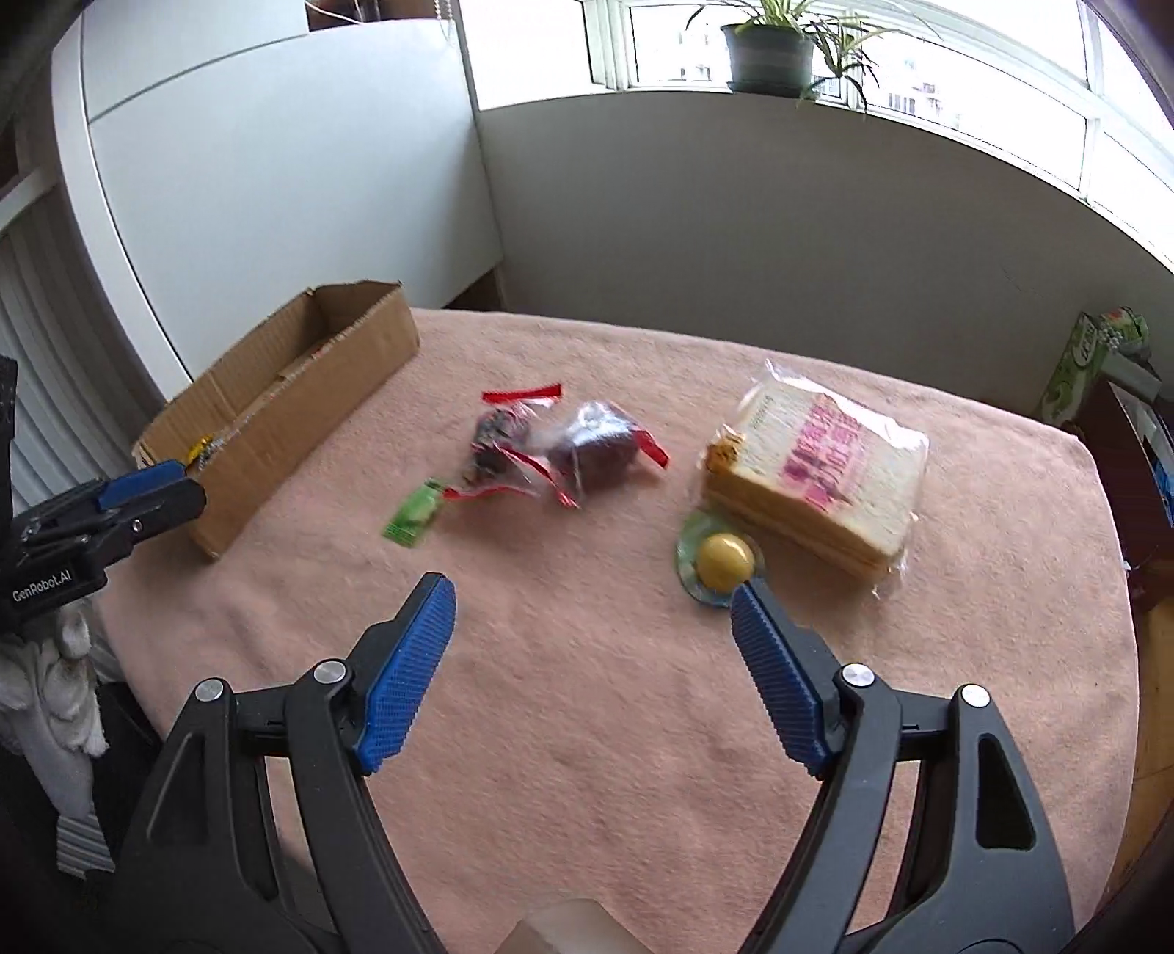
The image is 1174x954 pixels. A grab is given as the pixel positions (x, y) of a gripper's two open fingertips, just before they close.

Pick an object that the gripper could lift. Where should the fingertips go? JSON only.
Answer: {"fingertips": [[462, 464], [593, 522]]}

